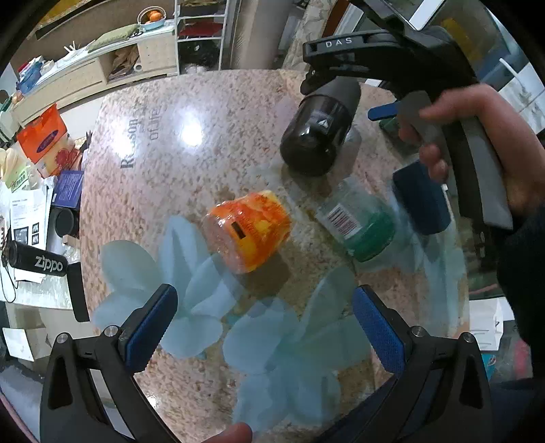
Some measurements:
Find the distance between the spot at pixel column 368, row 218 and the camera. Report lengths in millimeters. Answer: 191 millimeters
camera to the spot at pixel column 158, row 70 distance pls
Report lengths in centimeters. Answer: 104.8 centimeters
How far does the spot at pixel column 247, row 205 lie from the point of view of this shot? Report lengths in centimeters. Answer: 17.0 centimeters
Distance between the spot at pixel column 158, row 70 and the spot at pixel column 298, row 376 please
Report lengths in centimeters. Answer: 178.4 centimeters
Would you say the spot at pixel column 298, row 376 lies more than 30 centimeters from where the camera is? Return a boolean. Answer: false
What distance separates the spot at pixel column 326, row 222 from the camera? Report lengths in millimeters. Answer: 213 millimeters
